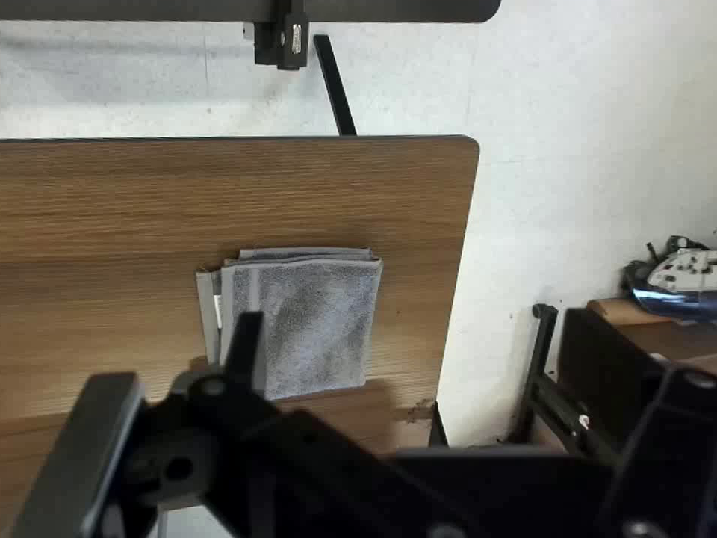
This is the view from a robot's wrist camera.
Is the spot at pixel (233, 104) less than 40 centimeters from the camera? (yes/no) No.
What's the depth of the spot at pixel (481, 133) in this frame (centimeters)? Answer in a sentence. The spot at pixel (481, 133) sits 120.3 centimeters from the camera.
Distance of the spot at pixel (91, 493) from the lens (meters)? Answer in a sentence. The spot at pixel (91, 493) sits 0.081 meters from the camera.
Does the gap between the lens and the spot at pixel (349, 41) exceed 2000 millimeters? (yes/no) No.
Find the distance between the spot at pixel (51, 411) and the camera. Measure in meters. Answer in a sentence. From the viewpoint of this photo, the spot at pixel (51, 411) is 0.541 meters away.
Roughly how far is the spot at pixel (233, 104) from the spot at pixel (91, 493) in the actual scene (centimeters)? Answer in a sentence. Measured in 3D, the distance from the spot at pixel (233, 104) to the spot at pixel (91, 493) is 100.6 centimeters.
